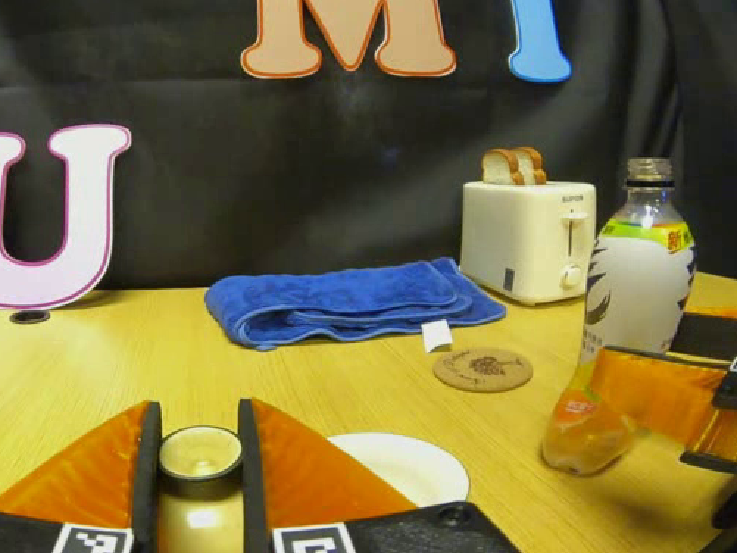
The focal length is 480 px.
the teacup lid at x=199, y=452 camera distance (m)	0.122
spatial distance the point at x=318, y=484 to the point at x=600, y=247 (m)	0.186
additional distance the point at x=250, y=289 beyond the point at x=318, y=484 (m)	0.442
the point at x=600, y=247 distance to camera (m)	0.223
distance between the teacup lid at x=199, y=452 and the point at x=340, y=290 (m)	0.468
